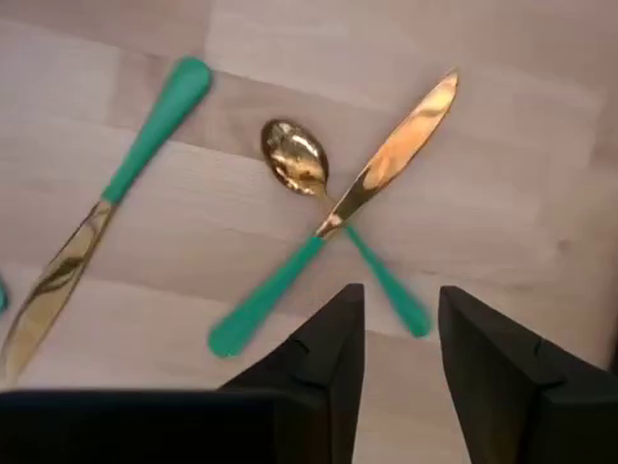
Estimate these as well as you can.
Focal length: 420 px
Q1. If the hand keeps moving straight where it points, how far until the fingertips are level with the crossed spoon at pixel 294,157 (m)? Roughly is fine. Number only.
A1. 0.17

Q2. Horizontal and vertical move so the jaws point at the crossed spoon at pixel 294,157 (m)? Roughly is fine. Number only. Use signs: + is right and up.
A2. (-0.06, 0.00)

